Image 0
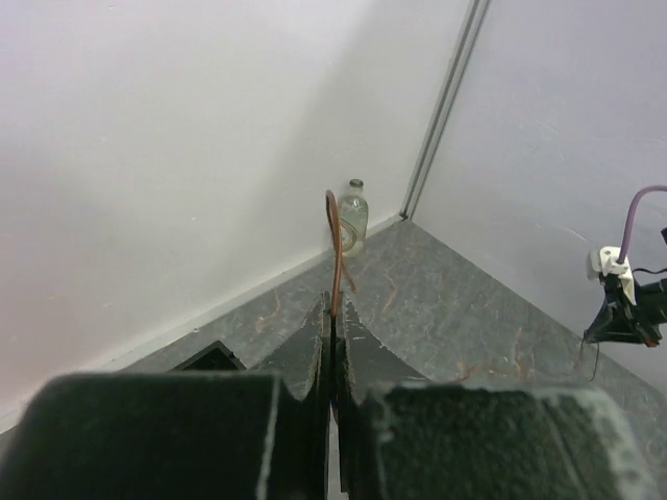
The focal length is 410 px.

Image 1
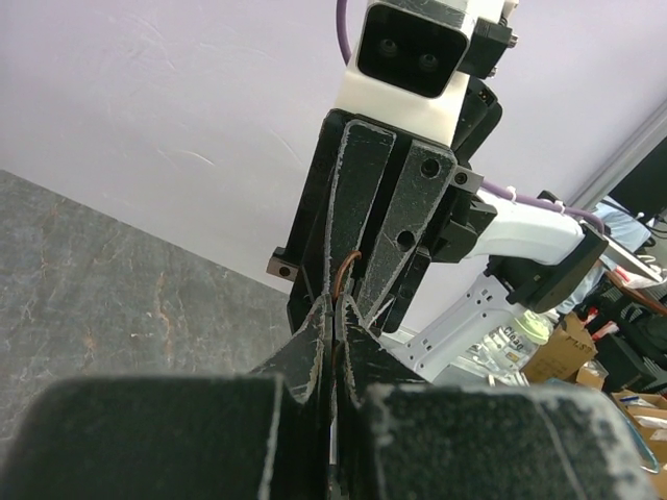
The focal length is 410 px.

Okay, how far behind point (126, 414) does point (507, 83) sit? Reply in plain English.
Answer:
About 640 mm.
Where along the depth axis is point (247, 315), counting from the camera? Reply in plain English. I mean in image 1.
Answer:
Somewhere near 733 mm.
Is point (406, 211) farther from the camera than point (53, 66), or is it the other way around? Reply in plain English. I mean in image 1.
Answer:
It's point (53, 66).
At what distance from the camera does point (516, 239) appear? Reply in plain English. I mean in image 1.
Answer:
Looks like 399 mm.
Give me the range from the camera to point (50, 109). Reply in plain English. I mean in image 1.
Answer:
About 684 mm.
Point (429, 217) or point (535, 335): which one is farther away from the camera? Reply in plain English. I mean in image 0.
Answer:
The more distant is point (429, 217).
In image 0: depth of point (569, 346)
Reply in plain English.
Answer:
801 mm from the camera.
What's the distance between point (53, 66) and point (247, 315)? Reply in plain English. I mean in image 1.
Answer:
They're about 513 mm apart.
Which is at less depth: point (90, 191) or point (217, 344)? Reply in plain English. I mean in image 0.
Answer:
Point (90, 191) is closest.
